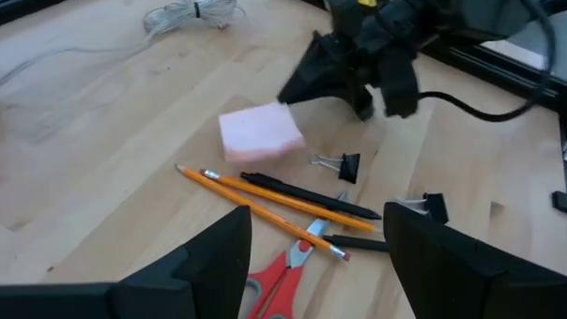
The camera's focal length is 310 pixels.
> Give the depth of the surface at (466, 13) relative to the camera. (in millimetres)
Roughly 233 mm.
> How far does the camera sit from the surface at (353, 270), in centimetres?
About 27.2 cm from the camera.
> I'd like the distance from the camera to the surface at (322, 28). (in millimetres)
506 mm or so.
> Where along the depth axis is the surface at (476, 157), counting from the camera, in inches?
It's 15.1 in away.
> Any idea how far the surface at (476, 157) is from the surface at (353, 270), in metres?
It comes to 0.240 m.
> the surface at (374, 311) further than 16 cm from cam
Yes
